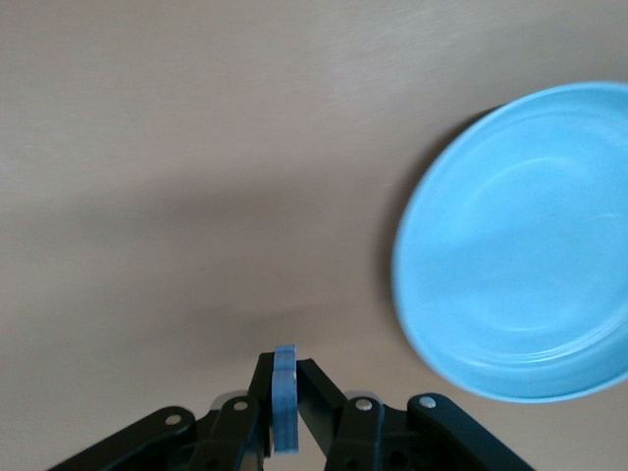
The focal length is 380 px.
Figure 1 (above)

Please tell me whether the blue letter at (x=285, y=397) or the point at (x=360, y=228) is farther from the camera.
Of the pair the blue letter at (x=285, y=397) and the point at (x=360, y=228), the one farther out is the point at (x=360, y=228).
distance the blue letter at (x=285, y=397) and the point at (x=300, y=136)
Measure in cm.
The distance separating the blue letter at (x=285, y=397) and the point at (x=300, y=136) is roughly 14.5 cm.
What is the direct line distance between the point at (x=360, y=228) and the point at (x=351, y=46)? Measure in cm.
The direct distance between the point at (x=360, y=228) and the point at (x=351, y=46) works out to 10.3 cm.
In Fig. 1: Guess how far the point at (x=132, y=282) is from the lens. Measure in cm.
From where the picture was taken, the point at (x=132, y=282) is about 23.9 cm away.
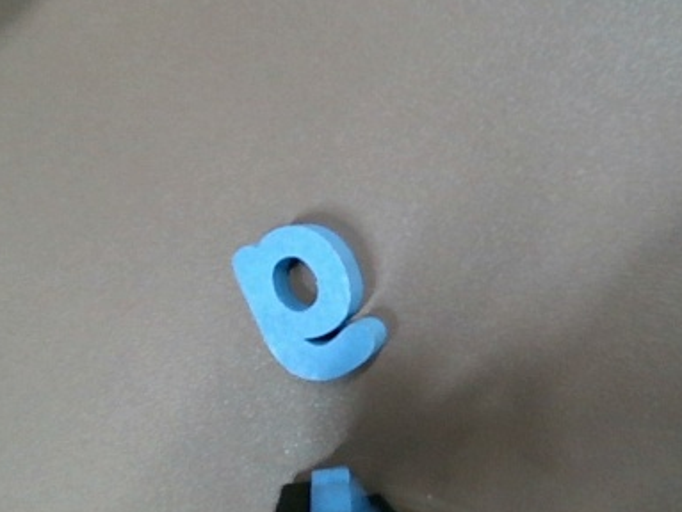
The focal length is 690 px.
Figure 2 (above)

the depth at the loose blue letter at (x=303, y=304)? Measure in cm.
As far as I can tell, the loose blue letter at (x=303, y=304) is 14.7 cm from the camera.
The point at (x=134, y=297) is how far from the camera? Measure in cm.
From where the picture was taken, the point at (x=134, y=297) is about 16.7 cm away.
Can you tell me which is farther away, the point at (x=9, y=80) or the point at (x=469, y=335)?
Between the point at (x=9, y=80) and the point at (x=469, y=335), the one lying at greater depth is the point at (x=9, y=80).
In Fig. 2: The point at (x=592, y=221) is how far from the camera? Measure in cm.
As far as I can tell, the point at (x=592, y=221) is 12.7 cm from the camera.
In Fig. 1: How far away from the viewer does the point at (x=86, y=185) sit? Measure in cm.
The depth of the point at (x=86, y=185) is 22.1 cm.
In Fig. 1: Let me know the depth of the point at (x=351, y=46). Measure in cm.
Relative to the camera, the point at (x=351, y=46) sits at a depth of 20.7 cm.
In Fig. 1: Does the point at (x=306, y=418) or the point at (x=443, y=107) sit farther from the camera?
Between the point at (x=443, y=107) and the point at (x=306, y=418), the one that lies farther from the camera is the point at (x=443, y=107).
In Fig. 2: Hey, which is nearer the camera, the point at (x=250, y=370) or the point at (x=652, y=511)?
The nearer to the camera, of the point at (x=250, y=370) and the point at (x=652, y=511), is the point at (x=652, y=511).
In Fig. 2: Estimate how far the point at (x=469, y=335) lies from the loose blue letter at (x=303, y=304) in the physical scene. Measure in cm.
The vector from the loose blue letter at (x=303, y=304) to the point at (x=469, y=335) has a length of 3.5 cm.
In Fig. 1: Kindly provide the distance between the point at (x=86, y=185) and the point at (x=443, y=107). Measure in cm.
The point at (x=86, y=185) and the point at (x=443, y=107) are 21.2 cm apart.
